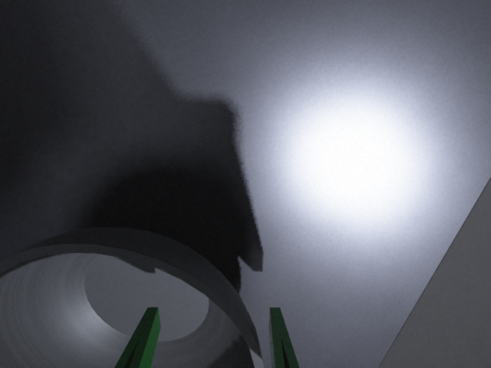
Prompt: How far must I translate sideways so my jaws align with the bowl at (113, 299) in metres? Round it.
Response: 0.04m left

Prompt: Give the lateral move that would center the gripper on the spot at (414, 55). (in metres) Round it.
Response: 0.06m right

Prompt: For alignment with the spot at (374, 50), is a left correction of the hand required?
Response: no

Prompt: How much lateral travel brings the tool tip in line with the spot at (43, 230) in metres? Round it.
Response: 0.07m left

Prompt: How far in the gripper's pointing direction does the bowl lie beyond the fingertips in metres? Round it.
Response: 0.02m

Prompt: How far is the spot at (374, 50) from me, looking through this camera in metres? Round it.
Response: 0.10m

